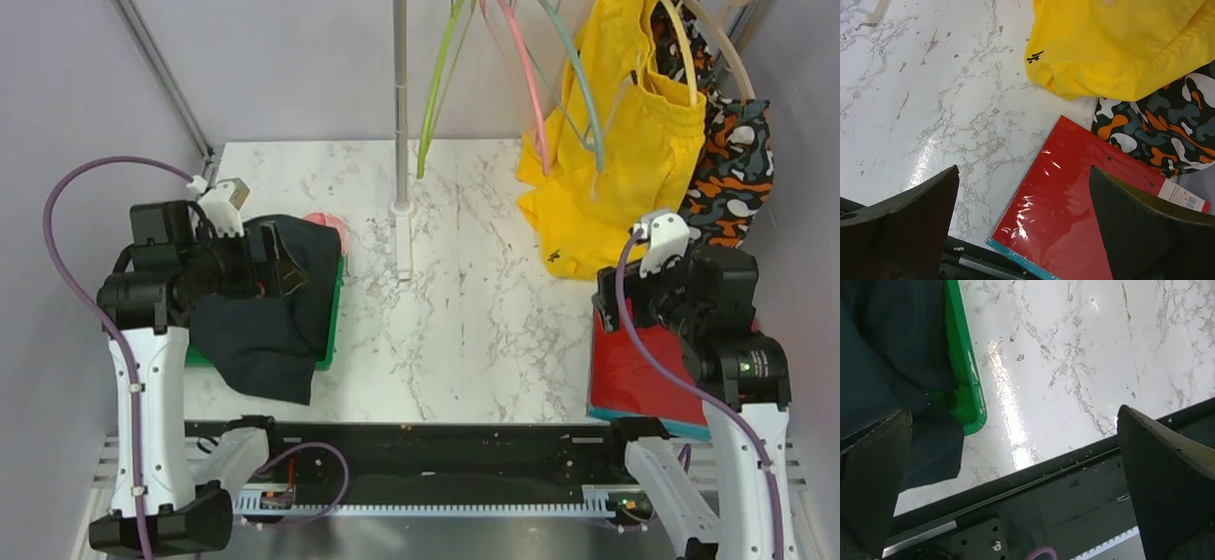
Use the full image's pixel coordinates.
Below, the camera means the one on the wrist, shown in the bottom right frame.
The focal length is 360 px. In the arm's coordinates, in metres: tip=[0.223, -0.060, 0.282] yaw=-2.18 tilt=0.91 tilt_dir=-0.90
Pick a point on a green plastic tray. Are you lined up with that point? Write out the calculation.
Green plastic tray: at (959, 360)
Where the gripper would land if it went straight down: (936, 384)
Offset right in the image ~ 0.022 m
Offset up in the image ~ 0.025 m
Image right, in the arm's axes = (cos(yaw), sin(yaw)) = (cos(-2.18), sin(-2.18)) = (-0.572, -0.820)
Image up, in the arm's axes = (-sin(yaw), cos(yaw)) = (0.820, -0.572)
Move = offset right * image right + offset up * image up = 0.022 * (-0.572, -0.820) + 0.025 * (0.820, -0.572) = (0.008, -0.032) m
Target = tip + move = (0.223, -0.060) + (0.008, -0.032) = (0.231, -0.092) m
Distance to move = sqrt(0.008**2 + (-0.032)**2) = 0.033 m
Lined up (within 0.02 m)? 0.033 >= 0.02, so no
